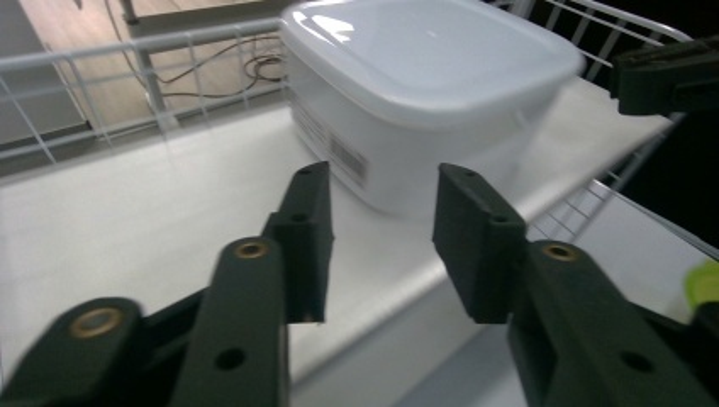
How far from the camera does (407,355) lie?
319 millimetres

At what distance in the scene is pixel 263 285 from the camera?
6.7 centimetres

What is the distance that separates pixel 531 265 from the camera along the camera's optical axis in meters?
0.073

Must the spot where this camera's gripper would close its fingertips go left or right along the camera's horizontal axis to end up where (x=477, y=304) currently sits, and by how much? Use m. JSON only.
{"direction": "right", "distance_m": 0.018}

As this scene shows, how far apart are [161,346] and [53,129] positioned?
5.821ft

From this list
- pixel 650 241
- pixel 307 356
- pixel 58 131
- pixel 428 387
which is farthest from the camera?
pixel 58 131

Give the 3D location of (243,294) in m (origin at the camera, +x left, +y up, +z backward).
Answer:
(0.020, -0.016, -0.065)

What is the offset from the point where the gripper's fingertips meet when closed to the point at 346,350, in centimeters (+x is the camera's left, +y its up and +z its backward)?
(1.5, -5.2, -2.5)

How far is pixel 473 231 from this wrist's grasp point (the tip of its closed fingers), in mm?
31

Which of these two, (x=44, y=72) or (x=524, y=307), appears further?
(x=44, y=72)

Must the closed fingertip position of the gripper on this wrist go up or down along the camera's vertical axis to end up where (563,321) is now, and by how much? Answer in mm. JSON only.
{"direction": "down", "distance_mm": 17}

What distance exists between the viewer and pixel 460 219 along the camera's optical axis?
93 mm

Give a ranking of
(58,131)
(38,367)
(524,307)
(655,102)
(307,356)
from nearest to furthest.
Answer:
(38,367) < (524,307) < (307,356) < (655,102) < (58,131)

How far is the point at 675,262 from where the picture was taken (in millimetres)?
447

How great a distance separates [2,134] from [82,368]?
1785 mm

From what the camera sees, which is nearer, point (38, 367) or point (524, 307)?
point (38, 367)

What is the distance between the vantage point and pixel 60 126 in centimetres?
141.4

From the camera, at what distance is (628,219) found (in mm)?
489

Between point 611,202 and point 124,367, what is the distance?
23.43 inches

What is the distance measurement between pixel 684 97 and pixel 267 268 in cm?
20.6

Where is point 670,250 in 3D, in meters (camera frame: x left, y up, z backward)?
(-0.391, -0.058, -0.459)

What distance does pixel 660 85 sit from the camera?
173mm

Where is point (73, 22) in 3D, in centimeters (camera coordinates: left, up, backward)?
(131.9, 83.5, -168.5)

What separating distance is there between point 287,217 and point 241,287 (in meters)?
0.021

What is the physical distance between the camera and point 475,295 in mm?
86

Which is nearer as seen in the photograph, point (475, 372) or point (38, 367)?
point (38, 367)

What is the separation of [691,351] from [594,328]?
23 millimetres
